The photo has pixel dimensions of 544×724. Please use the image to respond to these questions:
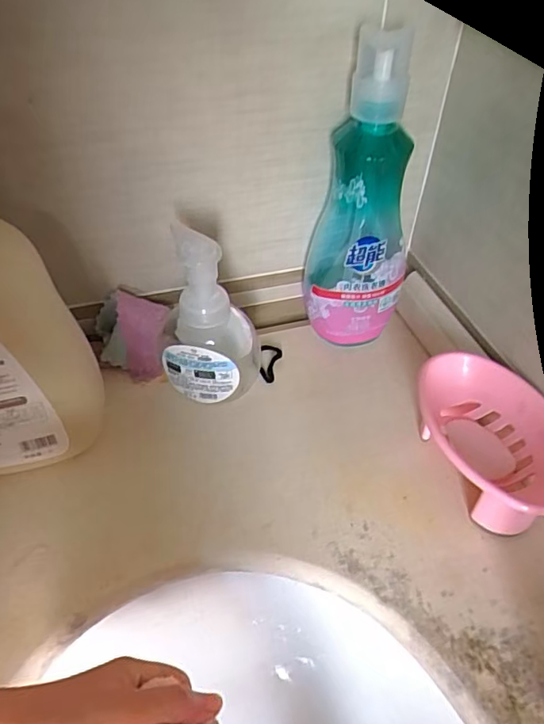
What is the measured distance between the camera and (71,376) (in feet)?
1.355

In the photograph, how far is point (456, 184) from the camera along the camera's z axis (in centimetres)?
52.9

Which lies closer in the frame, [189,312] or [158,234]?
[189,312]

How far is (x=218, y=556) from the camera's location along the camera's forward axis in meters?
0.419

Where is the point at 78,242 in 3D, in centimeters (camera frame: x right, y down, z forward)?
(-17.6, -10.8, 49.3)

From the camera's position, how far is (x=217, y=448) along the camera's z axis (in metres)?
0.487

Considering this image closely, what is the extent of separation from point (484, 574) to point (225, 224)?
1.222ft

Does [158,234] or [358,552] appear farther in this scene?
[158,234]

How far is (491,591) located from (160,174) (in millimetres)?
424

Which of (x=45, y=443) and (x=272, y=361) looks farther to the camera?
(x=272, y=361)

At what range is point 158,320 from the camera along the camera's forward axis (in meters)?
0.523

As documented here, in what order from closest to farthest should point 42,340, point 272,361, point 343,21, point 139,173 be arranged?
1. point 42,340
2. point 343,21
3. point 139,173
4. point 272,361

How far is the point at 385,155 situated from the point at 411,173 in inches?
3.73

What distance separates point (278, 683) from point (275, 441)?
20.0cm

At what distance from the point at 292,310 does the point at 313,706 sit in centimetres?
38.6

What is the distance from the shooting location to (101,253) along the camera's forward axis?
0.505 m

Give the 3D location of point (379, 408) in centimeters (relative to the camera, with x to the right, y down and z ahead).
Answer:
(10.5, 4.5, 53.0)

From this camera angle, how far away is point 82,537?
1.394ft

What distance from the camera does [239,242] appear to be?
53.5cm

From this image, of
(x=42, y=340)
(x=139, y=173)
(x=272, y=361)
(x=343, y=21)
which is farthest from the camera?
(x=272, y=361)

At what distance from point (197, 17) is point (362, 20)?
0.122 metres

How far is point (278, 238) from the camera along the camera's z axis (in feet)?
1.784

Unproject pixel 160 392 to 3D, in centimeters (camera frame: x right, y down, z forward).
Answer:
(-11.0, 3.0, 53.6)
